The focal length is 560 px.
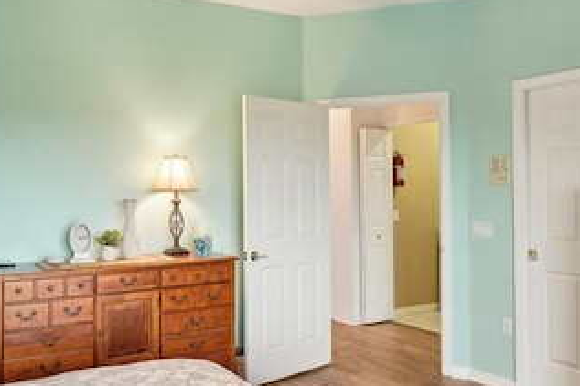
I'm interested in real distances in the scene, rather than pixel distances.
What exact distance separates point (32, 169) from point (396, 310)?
404cm

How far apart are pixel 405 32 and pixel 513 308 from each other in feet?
6.72

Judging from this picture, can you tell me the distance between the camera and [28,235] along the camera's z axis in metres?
3.25

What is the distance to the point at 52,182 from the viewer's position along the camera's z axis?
3.33 meters

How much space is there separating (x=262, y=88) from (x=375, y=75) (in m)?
0.84

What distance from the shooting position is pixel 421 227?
6302 millimetres

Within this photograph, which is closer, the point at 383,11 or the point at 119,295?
the point at 119,295

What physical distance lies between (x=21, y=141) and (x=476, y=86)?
9.94ft

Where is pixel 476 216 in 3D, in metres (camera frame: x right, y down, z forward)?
(1.28, 0.17, 4.04)

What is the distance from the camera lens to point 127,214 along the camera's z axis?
3537 mm

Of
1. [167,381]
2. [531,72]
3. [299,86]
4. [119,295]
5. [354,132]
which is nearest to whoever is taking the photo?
[167,381]

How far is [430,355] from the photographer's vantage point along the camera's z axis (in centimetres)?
458

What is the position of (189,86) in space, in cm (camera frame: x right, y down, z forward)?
(-71, -74, 389)

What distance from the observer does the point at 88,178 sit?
3.46 m

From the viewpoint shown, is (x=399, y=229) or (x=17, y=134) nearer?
(x=17, y=134)

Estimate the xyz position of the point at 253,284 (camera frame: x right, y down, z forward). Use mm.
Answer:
(-257, 621, 3783)

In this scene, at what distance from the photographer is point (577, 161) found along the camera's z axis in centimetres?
353

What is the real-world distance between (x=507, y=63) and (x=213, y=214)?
7.25ft

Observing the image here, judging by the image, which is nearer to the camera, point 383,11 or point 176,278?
point 176,278

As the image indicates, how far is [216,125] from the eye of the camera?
400cm

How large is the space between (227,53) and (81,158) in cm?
132

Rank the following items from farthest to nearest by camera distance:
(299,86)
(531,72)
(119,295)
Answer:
(299,86), (531,72), (119,295)

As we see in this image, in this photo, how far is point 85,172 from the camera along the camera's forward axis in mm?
3448
